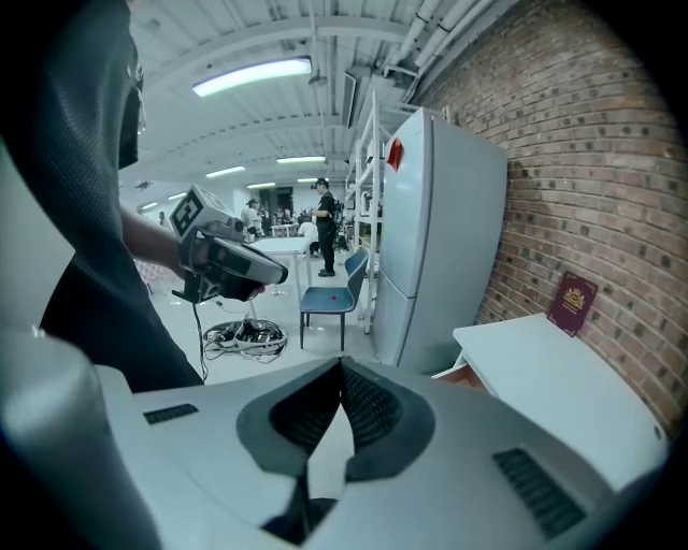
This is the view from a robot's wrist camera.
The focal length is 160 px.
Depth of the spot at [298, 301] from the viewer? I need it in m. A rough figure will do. around 1.4 m
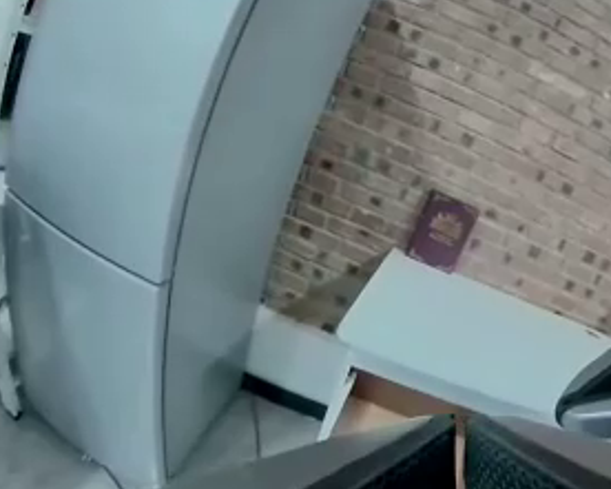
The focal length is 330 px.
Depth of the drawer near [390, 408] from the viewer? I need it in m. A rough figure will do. around 0.7 m
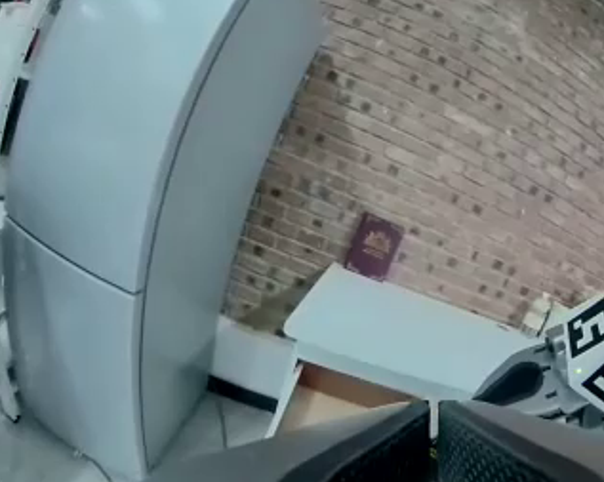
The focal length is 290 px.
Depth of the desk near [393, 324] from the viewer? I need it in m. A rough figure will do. around 0.7 m
